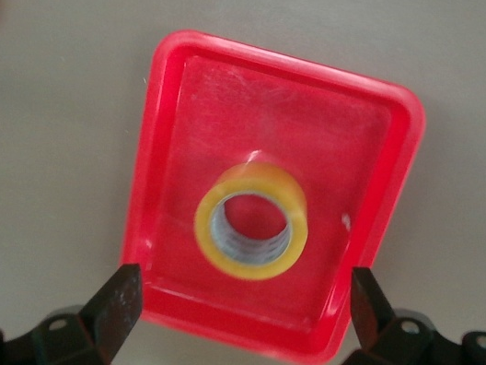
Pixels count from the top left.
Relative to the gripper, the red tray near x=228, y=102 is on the left.
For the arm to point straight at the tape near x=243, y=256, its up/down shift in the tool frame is 8.1 centimetres down.
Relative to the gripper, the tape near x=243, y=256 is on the left.
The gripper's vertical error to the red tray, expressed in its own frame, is 7.9 centimetres up.
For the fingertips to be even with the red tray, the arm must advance 21.8 centimetres.
